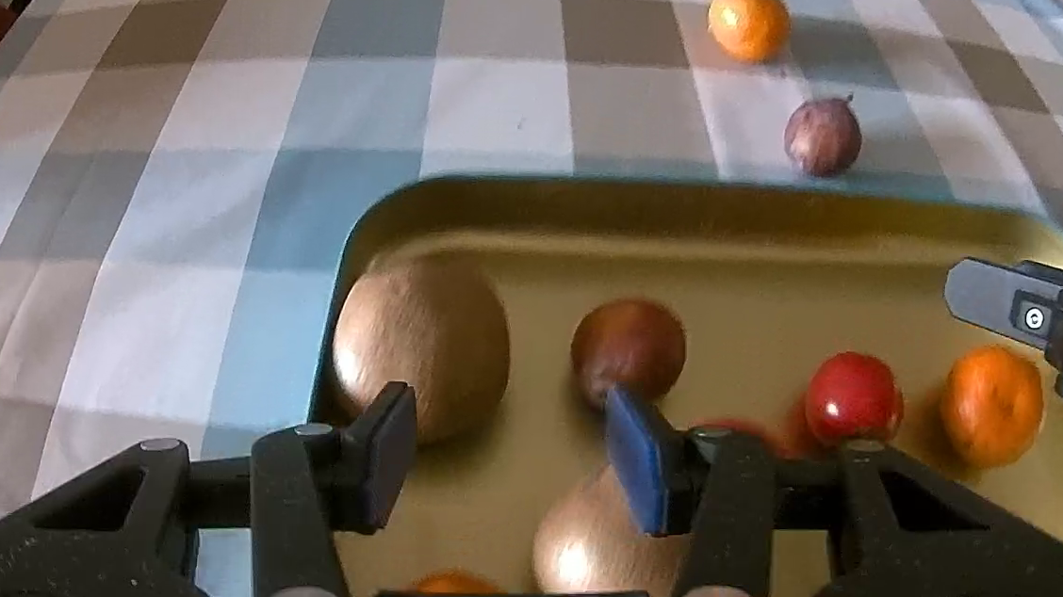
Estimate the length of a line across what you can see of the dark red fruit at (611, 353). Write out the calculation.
Actual size ≈ 3.7 cm
Edge pixels: (570, 360), (686, 343)
Apparent size = √((686 − 570)² + (360 − 343)²) = 117 px
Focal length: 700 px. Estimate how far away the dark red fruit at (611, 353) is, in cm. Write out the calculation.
Depth = focal length × actual size / apparent size = 700 × 3.7 / 117 = 22.1 cm
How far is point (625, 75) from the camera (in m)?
0.34
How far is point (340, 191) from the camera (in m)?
0.28
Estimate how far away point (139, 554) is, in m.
0.06
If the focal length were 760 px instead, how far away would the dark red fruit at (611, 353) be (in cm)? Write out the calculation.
Depth = focal length × actual size / apparent size = 760 × 3.7 / 117 = 24.0 cm
